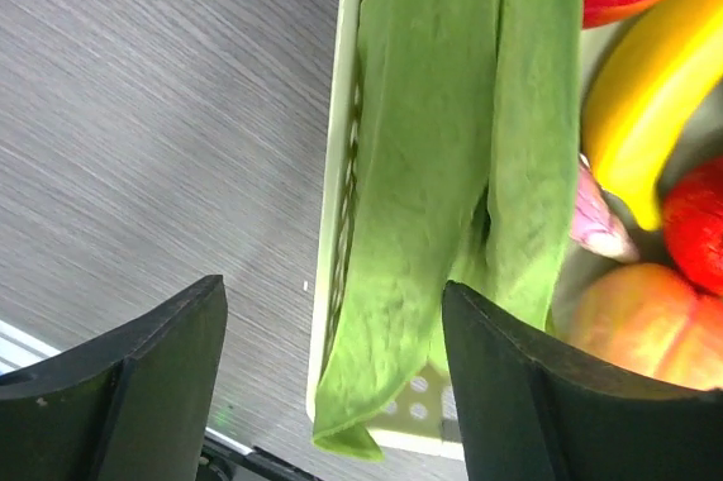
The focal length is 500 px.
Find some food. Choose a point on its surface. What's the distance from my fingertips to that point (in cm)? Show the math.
Where the fingertips would meet: pixel (332, 287), depth ≈ 14.9 cm
Food: pixel (678, 51), depth ≈ 17.0 cm
Ahead = object depth - fingertip depth = 17.0 - 14.9 = 2.1 cm
Right of the fingertips ≈ 11.9 cm
Down from the fingertips ≈ -7.9 cm
Straight-line distance = sqrt(ahead^2 + right^2 + down^2) = sqrt(2.1^2 + 11.9^2 + (-7.9)^2) = 14.4 cm
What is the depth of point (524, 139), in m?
0.135
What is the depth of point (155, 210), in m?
0.283
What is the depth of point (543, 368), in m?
0.080
